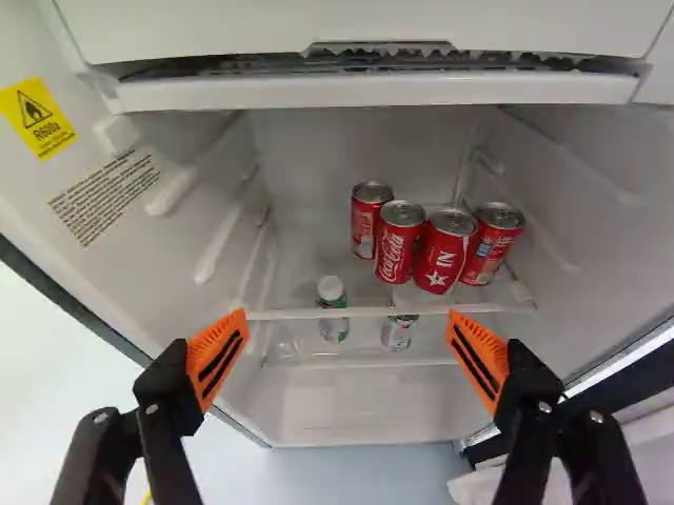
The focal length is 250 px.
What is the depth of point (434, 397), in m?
0.590
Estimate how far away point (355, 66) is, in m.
0.158
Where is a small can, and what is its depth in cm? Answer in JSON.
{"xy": [499, 220], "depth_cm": 28.7}
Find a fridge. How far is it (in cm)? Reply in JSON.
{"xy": [181, 200], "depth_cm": 23.4}
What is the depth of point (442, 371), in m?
0.616
